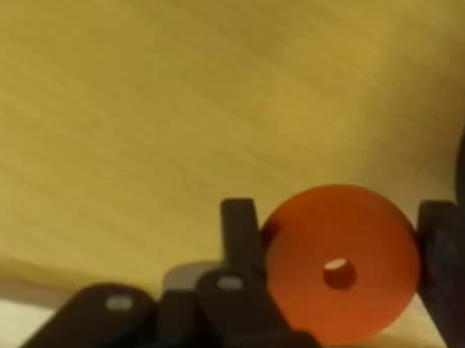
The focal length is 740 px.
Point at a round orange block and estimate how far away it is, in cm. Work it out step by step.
Position in the image: (309, 265)
Edge pixels: (334, 185), (351, 344)
Size in pixels = √((351 − 334)² + (344 − 185)²) = 160 px
Physical size ≈ 3.5 cm
Depth = focal length × physical size / size in pixels = 740 × 3.5 / 160 = 16.2 cm
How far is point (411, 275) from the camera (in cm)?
15.9
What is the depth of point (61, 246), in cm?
24.6
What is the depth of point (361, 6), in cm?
20.7
